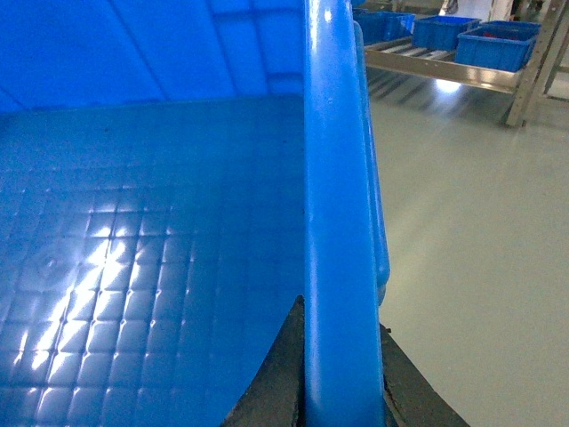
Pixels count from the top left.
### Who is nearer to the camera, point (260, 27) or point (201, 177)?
point (260, 27)

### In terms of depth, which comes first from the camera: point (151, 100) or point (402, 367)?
point (402, 367)

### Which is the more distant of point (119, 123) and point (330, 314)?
point (119, 123)

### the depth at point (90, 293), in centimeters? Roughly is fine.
25

